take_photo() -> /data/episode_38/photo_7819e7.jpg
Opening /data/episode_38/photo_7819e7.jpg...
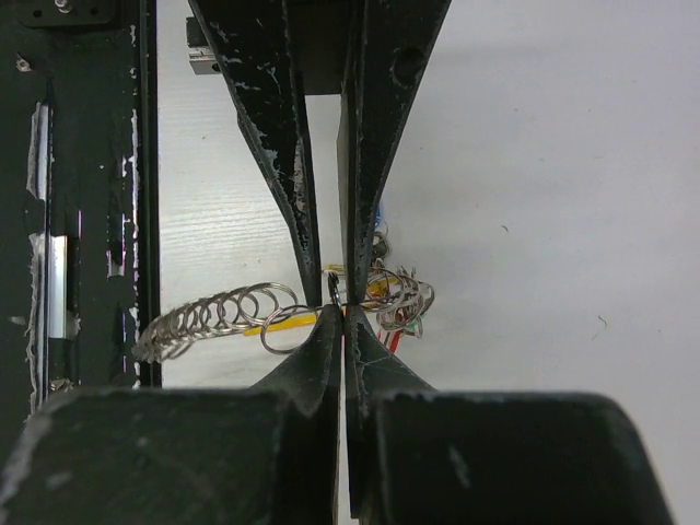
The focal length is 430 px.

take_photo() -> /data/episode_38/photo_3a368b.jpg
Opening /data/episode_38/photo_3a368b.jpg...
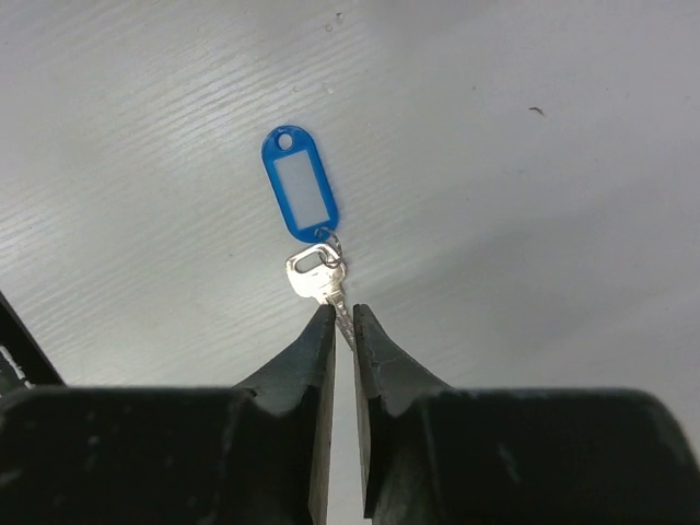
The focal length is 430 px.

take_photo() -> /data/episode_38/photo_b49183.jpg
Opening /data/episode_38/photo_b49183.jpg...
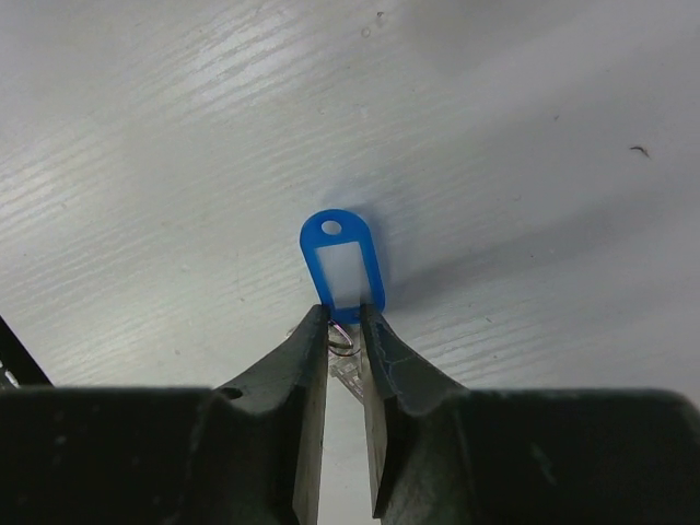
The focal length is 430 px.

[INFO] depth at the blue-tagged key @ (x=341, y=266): 14.4 cm
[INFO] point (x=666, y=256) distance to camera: 13.1 cm
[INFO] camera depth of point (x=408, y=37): 12.0 cm
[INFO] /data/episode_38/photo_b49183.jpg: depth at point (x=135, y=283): 16.4 cm
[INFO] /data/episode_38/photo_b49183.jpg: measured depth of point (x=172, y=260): 15.8 cm
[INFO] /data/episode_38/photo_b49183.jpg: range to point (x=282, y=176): 14.0 cm
